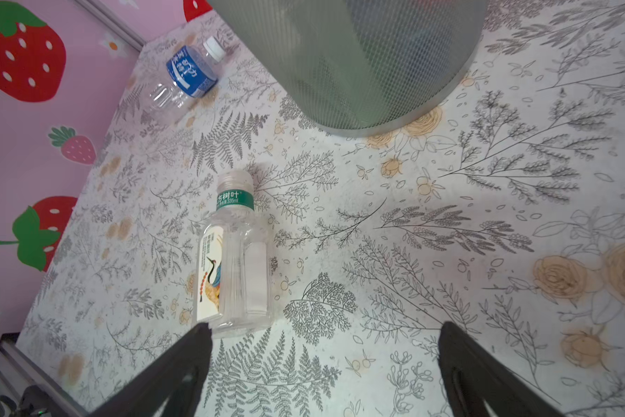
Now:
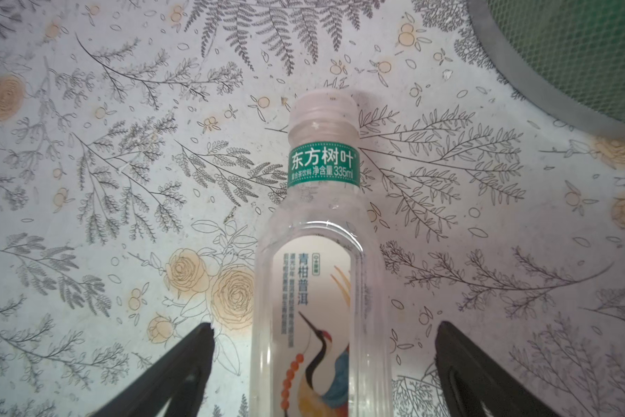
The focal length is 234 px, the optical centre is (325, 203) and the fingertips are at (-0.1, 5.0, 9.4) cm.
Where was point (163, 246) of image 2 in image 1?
[184, 272]
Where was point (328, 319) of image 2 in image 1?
[215, 255]
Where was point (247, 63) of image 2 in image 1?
[214, 171]
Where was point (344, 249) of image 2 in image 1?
[221, 227]
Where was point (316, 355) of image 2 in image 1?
[211, 270]
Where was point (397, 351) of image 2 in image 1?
[289, 287]
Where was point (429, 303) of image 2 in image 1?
[301, 255]
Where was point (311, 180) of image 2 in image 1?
[219, 208]
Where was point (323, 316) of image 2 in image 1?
[213, 254]
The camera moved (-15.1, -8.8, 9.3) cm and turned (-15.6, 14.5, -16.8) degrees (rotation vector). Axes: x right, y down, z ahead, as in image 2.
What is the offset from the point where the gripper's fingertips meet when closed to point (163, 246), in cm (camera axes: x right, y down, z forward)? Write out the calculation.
In image 1: (184, 272)
Lens distortion: small
Corrected for the turn = (184, 272) rotated by (15.6, -14.5, 16.8) degrees = (83, 153)
Disparity in y = 153 - 246 = -93 px
Pixels from centre = 153 - 203 = -50 px
Depth = (focal length * move down - pixels from centre * move ahead) / disparity = (234 * (-8.8) - (-50) * 9.3) / (-93) = (-2059.2 - (-465)) / (-93) = -1594.2 / (-93) = 17.1 cm
Right of the camera ≈ -11.8 cm
Down from the camera ≈ 3.0 cm
Offset = (right, down, depth) - fingertips = (-11.8, 3.0, 17.1) - (-0.1, 5.0, 9.4) = (-11.7, -2.0, 7.7) cm
Between the fingers? no
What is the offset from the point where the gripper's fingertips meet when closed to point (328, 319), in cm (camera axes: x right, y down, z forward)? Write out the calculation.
In image 1: (215, 255)
Lens distortion: small
Corrected for the turn = (215, 255) rotated by (15.6, -14.5, 16.8) degrees = (129, 145)
Disparity in x = 129 - 328 = -199 px
Pixels from centre = 129 - 325 = -196 px
Depth = (focal length * move right - pixels from centre * move ahead) / disparity = (234 * (-15.1) - (-196) * 9.3) / (-199) = (-3533.4 - (-1822.8)) / (-199) = -1710.6 / (-199) = 8.6 cm
Right of the camera ≈ 0.1 cm
Down from the camera ≈ 4.0 cm
Offset = (right, down, depth) - fingertips = (0.1, 4.0, 8.6) - (-0.1, 5.0, 9.4) = (0.2, -1.0, -0.8) cm
Between the fingers? maybe
